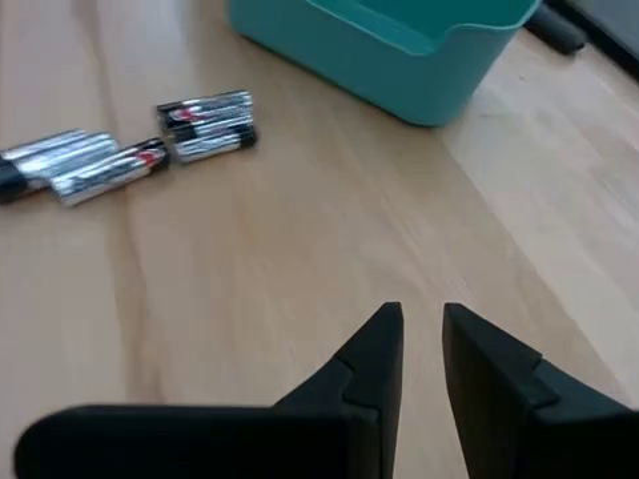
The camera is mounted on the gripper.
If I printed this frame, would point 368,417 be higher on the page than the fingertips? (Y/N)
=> N
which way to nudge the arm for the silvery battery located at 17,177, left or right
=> left
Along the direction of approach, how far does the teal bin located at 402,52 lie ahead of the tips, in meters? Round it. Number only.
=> 0.17
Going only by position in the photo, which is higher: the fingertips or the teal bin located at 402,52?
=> the teal bin located at 402,52
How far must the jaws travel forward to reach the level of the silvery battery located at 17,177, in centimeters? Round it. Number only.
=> 8
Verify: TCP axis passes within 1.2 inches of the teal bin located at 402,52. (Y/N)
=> N
